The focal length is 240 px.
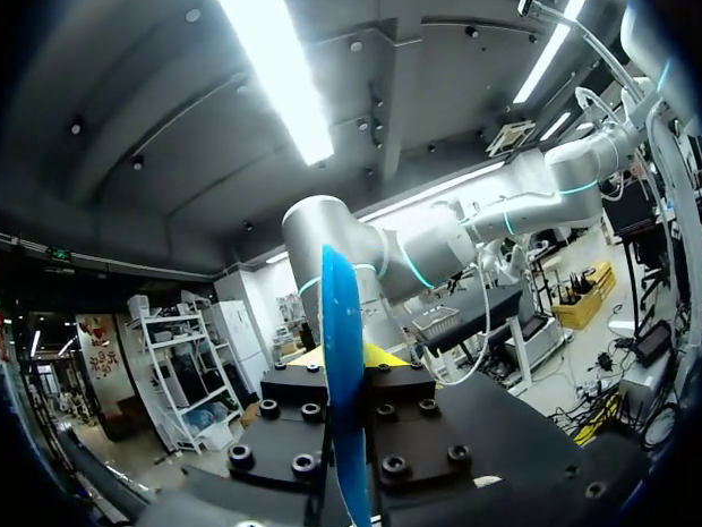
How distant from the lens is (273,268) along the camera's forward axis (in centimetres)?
511.5

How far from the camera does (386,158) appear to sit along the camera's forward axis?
357.1 cm

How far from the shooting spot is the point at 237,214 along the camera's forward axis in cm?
402.2

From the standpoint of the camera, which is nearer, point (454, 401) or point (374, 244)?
point (374, 244)

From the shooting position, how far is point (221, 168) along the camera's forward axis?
107.25 inches

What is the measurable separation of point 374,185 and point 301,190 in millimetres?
1425

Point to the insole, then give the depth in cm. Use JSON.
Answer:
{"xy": [342, 331], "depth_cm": 8.0}

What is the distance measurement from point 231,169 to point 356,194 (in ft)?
8.083

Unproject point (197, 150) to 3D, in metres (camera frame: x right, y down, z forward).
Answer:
(-1.849, -1.346, 2.207)

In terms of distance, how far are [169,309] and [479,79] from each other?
18.809ft

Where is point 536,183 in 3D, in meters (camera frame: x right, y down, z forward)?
(4.568, -1.931, 4.338)

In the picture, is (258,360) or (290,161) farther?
(258,360)

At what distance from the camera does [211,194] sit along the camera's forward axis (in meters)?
3.123

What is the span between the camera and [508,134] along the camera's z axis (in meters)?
3.414

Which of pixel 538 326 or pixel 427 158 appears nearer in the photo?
pixel 538 326

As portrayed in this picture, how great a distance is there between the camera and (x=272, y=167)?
10.497 feet

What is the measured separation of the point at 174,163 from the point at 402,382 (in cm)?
329.8

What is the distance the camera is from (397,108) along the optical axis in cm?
243.3
